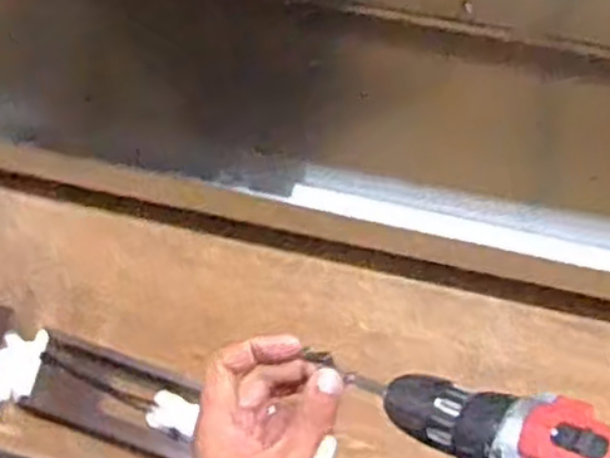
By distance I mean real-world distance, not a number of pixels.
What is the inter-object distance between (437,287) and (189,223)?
0.771 ft

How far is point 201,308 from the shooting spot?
808mm

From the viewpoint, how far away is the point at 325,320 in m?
0.81

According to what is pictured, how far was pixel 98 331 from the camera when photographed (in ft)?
2.61

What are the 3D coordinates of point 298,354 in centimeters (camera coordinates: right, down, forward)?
(-0.4, 7.5, 52.5)

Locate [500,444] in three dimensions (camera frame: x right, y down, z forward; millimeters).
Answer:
(95, 106, 432)

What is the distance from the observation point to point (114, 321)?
0.80m

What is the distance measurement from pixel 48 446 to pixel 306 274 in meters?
0.28

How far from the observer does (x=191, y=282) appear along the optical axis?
81.0cm

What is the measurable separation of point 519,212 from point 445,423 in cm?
39.2

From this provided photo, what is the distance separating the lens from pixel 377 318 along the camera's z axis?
2.666 feet

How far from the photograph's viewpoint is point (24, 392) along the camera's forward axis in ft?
2.56

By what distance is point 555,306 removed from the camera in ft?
2.63

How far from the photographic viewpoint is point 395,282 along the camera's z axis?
0.81 metres

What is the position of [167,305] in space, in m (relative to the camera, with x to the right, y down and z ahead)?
(-0.126, 0.071, 0.804)
